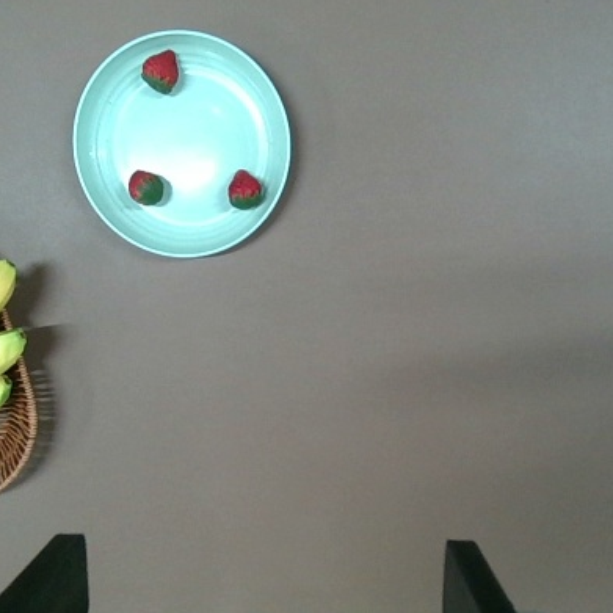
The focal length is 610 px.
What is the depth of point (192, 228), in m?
0.573
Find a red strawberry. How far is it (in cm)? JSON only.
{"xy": [162, 72], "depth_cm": 53.0}
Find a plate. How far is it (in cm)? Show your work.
Location: (221, 123)
Endpoints: (182, 30), (182, 256)
Size in the image = 256 - 30 = 226 px
True size ≈ 19.8 cm
Distance from the camera = focal length · true size / size in the image = 610 · 19.8 / 226 = 53.4 cm
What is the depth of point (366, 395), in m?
0.614
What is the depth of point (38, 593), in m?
0.123
